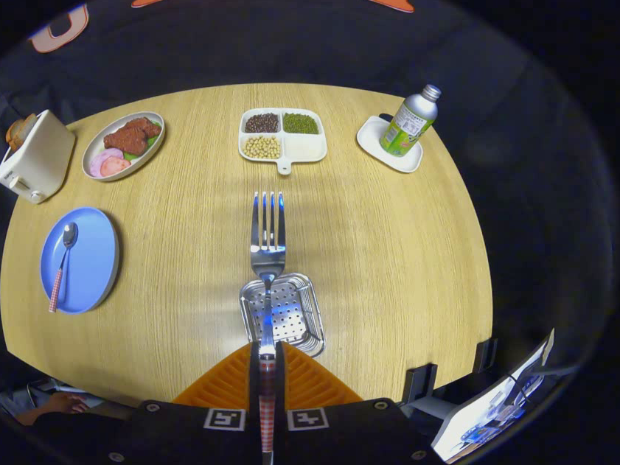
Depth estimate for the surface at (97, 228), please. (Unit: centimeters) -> About 29.0 cm from the camera.
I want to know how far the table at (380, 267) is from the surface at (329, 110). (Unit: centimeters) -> The distance is about 37.7 cm.
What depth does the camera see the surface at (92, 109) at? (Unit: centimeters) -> Approximately 44.0 cm.
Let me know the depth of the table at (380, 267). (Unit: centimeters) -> About 33.9 cm.
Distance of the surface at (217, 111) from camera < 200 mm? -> No
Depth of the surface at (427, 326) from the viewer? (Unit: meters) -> I'd estimate 0.316 m.
